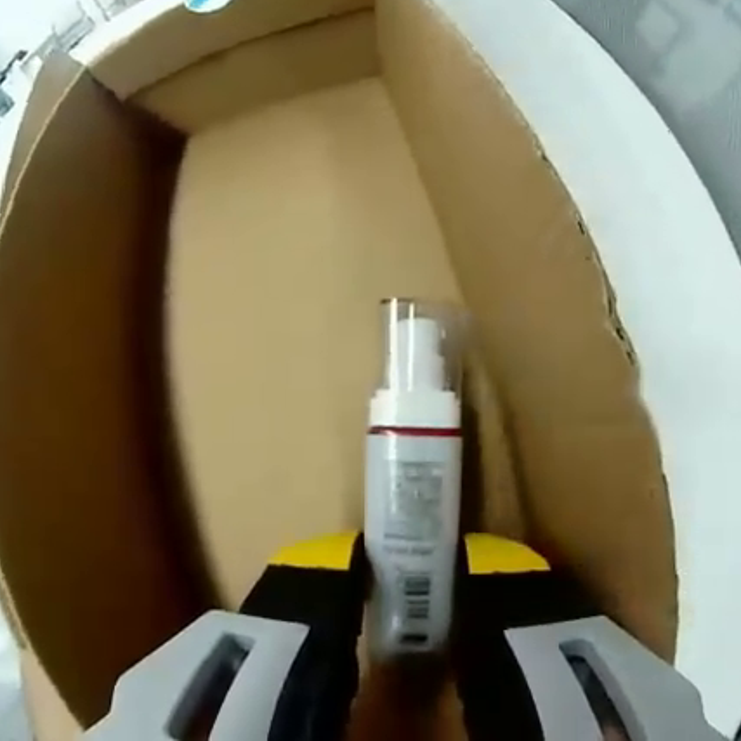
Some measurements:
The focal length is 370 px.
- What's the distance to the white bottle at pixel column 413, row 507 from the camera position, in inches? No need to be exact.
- 4 inches
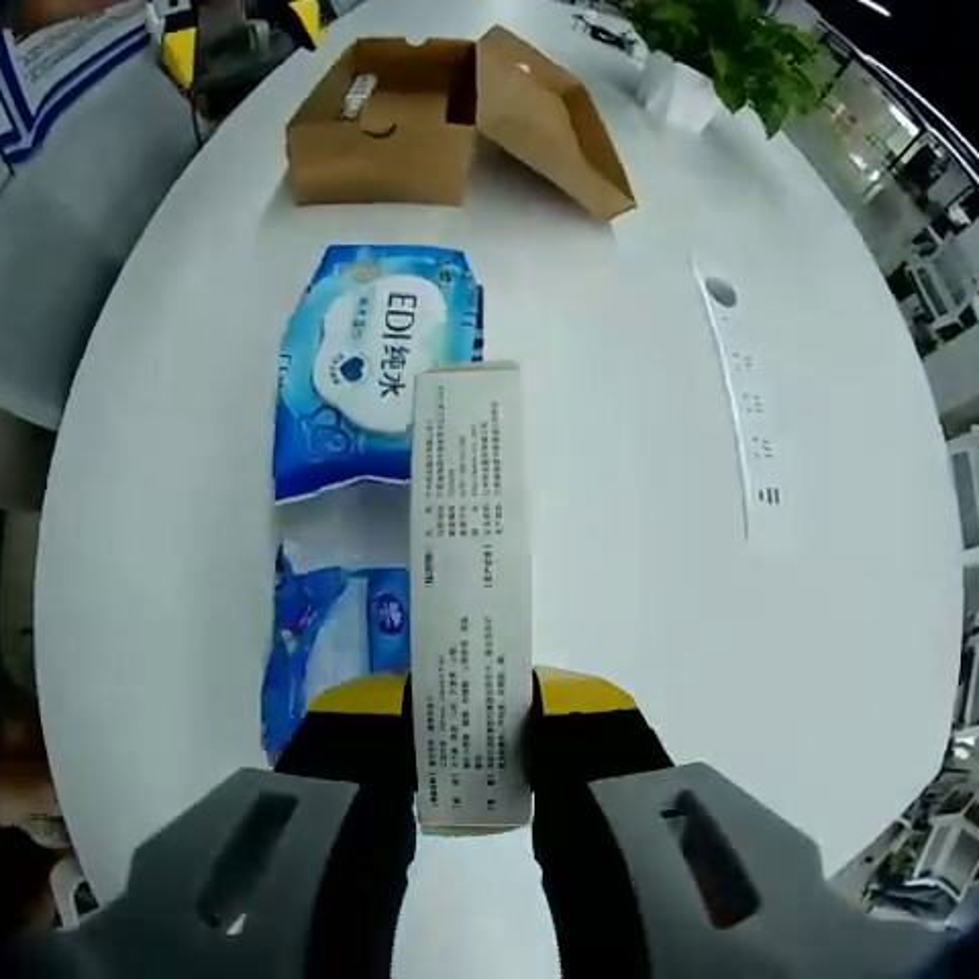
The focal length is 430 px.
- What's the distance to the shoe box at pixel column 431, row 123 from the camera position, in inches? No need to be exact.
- 10 inches
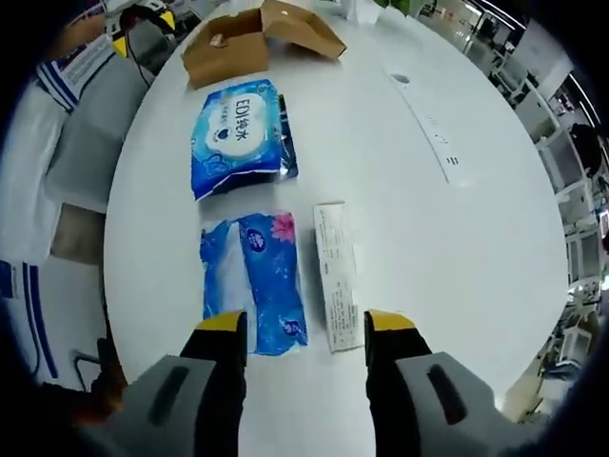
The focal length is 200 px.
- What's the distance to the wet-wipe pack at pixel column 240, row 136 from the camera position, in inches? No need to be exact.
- 8 inches
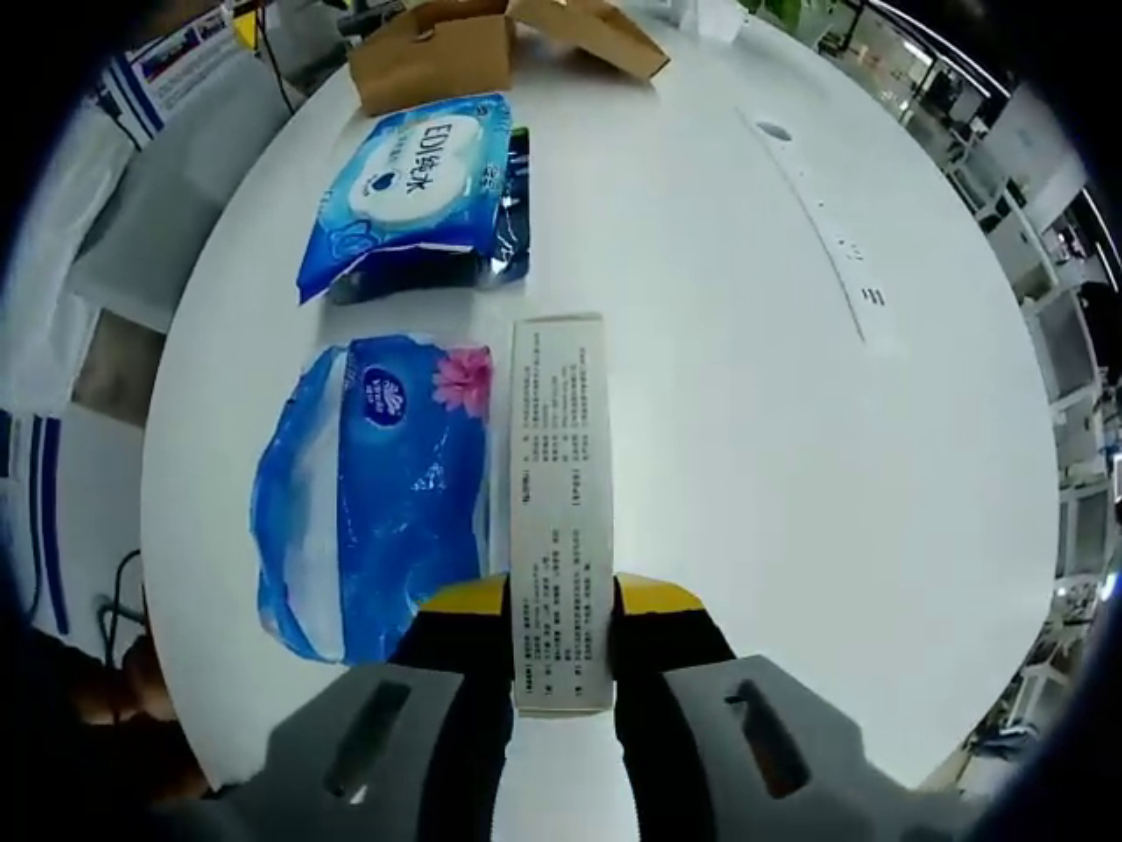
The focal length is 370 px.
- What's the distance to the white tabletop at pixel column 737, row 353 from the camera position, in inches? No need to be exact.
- 7 inches
